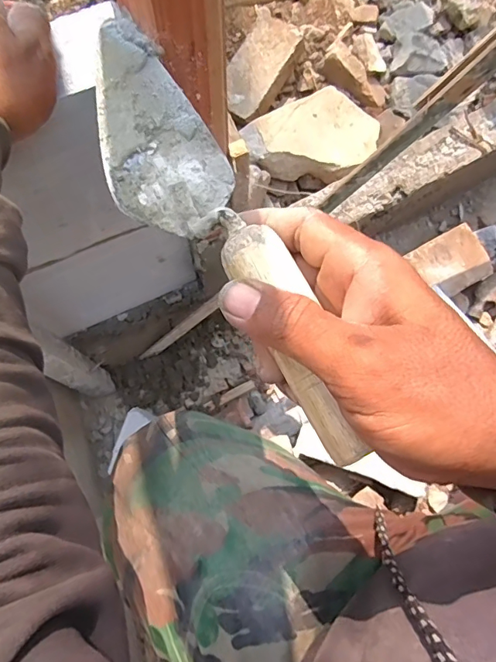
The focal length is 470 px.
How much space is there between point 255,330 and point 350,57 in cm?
98.7

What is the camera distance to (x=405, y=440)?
17.4cm

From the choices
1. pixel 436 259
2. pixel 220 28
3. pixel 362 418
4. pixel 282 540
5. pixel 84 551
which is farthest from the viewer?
pixel 436 259

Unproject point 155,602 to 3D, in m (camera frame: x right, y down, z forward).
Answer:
(-0.079, 0.230, 0.409)

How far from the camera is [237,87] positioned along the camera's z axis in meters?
0.950

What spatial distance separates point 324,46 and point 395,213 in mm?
473

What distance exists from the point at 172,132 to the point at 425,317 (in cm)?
19.3

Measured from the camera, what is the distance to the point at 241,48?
958mm

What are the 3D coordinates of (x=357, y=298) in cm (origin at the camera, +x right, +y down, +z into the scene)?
(4.6, -1.4, 19.9)

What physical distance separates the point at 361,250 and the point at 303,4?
42.87 inches

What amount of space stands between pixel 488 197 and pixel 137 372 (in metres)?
0.762

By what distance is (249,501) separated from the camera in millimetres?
415

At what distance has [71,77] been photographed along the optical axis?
1.038ft

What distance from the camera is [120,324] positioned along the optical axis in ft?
2.257

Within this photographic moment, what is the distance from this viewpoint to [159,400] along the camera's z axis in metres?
0.814

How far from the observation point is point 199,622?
1.264ft

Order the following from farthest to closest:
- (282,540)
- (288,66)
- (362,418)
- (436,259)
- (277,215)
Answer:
(288,66) → (436,259) → (282,540) → (277,215) → (362,418)

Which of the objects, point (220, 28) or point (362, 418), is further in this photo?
point (220, 28)

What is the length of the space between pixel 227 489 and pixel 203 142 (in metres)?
0.285

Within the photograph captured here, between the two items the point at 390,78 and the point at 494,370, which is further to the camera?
the point at 390,78

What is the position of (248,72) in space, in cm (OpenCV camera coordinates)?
(0.2, -53.9, 94.2)

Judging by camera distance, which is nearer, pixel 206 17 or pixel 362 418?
pixel 362 418

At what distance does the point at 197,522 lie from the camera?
39.5cm
